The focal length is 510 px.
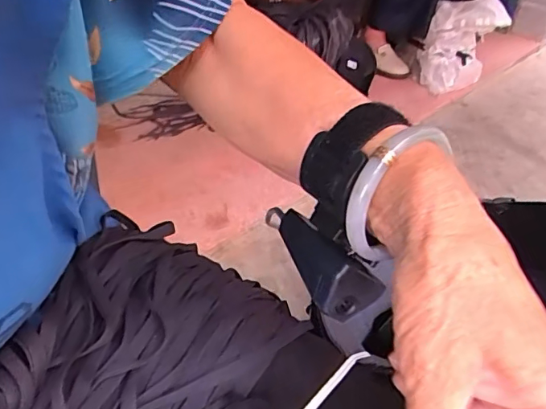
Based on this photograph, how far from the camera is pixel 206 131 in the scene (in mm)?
1274

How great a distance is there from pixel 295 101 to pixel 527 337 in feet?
0.507

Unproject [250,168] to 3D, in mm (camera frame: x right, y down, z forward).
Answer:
(-52, -82, 1168)

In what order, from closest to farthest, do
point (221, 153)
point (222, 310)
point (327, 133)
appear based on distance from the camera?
point (327, 133)
point (222, 310)
point (221, 153)

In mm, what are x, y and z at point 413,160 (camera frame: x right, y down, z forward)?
(59, -18, 215)

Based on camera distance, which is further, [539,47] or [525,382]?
[539,47]

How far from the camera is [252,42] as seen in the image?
0.959 feet

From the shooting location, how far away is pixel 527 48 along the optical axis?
7.447 feet

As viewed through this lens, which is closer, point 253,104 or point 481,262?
point 481,262

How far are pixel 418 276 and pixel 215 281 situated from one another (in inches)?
6.96

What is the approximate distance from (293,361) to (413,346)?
13.0cm

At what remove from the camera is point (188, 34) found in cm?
28.9

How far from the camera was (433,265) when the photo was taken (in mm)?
187

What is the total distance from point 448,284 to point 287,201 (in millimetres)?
927

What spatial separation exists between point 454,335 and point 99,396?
0.177 meters

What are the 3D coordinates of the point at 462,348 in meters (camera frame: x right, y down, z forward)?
(0.066, 0.050, 0.176)

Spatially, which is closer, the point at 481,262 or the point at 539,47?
the point at 481,262

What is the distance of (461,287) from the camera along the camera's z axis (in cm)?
18.1

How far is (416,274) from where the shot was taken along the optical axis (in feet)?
0.620

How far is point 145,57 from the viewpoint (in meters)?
0.288

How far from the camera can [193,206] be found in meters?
1.066

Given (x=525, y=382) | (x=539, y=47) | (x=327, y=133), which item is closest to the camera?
(x=525, y=382)

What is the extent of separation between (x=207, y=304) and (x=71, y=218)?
3.79 inches
